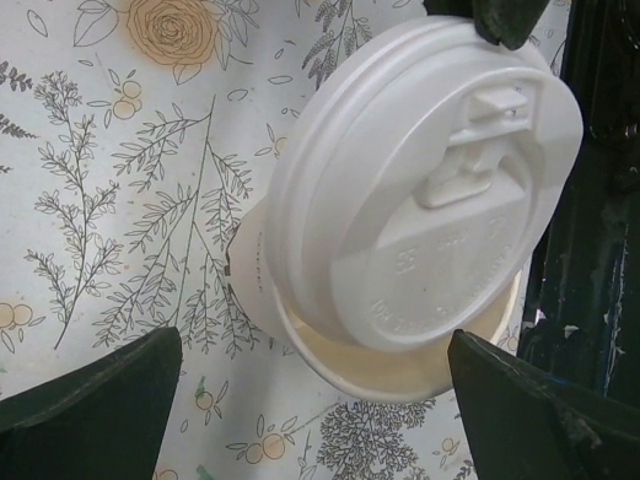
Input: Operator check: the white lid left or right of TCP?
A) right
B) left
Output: A) right
